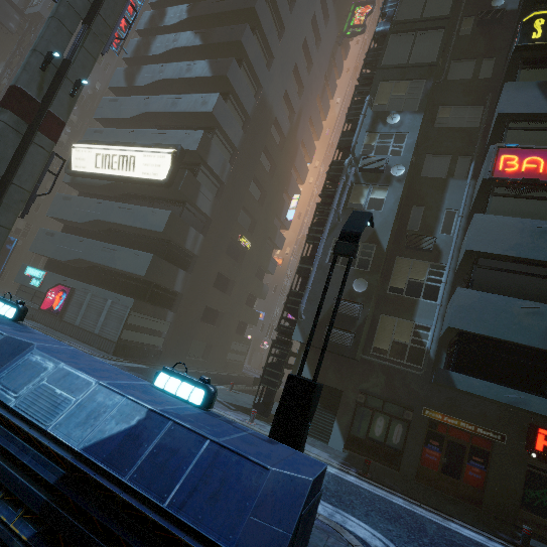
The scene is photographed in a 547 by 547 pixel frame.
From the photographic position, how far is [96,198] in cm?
2407

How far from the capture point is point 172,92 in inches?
1058

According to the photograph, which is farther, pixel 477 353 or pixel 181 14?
pixel 181 14

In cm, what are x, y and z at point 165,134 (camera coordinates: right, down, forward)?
(-760, -974, 2355)

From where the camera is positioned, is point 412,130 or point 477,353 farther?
point 412,130

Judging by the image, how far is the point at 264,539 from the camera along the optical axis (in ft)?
11.0

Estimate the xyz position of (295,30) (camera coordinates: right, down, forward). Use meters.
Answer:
(2.01, -21.61, 30.19)

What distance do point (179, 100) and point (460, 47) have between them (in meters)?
18.1

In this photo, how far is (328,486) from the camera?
9.39m

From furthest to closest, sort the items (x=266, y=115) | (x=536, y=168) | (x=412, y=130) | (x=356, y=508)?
(x=266, y=115) → (x=412, y=130) → (x=536, y=168) → (x=356, y=508)

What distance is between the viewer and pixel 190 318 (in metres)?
24.7

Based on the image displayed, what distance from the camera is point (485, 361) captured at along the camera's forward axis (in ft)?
35.5

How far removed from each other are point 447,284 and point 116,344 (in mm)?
18109

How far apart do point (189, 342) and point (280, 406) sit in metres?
20.7

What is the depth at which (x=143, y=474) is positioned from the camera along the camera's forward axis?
3938mm

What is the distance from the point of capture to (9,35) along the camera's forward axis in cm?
4317

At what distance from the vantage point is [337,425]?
14160 mm

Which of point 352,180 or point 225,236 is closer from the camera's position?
point 352,180

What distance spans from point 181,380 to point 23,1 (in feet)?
186

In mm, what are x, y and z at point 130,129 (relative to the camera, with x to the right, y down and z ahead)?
(-10790, -10791, 25253)

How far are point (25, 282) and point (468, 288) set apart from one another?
28086 millimetres

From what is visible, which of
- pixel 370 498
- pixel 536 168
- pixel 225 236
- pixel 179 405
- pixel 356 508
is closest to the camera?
pixel 179 405

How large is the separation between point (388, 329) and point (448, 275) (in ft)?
12.1
